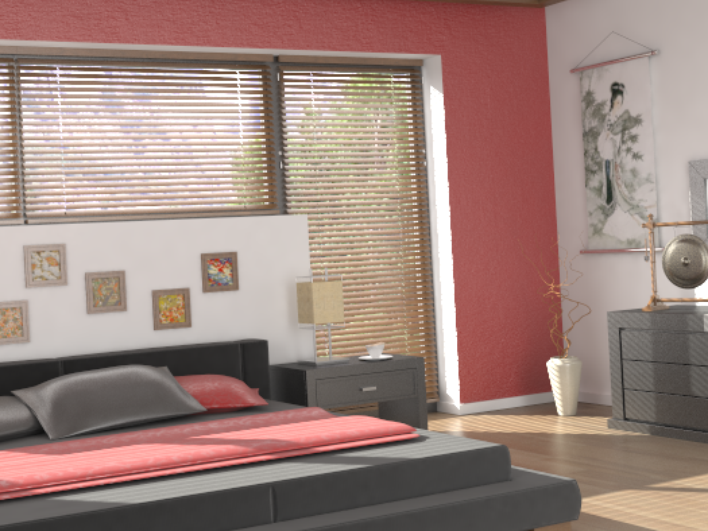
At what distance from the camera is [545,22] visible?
7.38m

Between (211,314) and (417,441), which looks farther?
(211,314)

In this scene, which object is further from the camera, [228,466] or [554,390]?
[554,390]

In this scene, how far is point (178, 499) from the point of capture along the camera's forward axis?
11.6 ft

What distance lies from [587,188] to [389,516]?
3829mm

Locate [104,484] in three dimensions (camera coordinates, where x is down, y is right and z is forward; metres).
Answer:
(0.70, -0.79, 3.79)

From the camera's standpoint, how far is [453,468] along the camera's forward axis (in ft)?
13.3

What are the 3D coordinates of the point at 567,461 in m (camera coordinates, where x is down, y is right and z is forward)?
(0.88, 0.95, 5.43)

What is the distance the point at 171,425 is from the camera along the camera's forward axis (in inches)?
197

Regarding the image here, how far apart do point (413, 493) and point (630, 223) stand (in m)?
3.34

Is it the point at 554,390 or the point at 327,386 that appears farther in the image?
the point at 554,390

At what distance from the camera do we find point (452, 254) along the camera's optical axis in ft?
23.0

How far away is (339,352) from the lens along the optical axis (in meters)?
6.80

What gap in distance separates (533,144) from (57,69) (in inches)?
115

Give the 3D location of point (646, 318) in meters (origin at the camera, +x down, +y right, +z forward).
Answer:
(0.26, 1.45, 6.02)

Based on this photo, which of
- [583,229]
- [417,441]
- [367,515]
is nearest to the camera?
[367,515]

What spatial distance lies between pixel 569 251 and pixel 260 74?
7.21 feet

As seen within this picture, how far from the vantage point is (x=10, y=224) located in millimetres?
5829

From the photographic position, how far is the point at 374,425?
4417 mm

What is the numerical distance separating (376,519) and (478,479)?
0.52 meters

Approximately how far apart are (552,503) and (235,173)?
306cm

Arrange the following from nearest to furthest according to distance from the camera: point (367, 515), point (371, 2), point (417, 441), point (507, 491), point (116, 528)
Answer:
point (116, 528), point (367, 515), point (507, 491), point (417, 441), point (371, 2)

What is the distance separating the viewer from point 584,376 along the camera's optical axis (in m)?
7.27
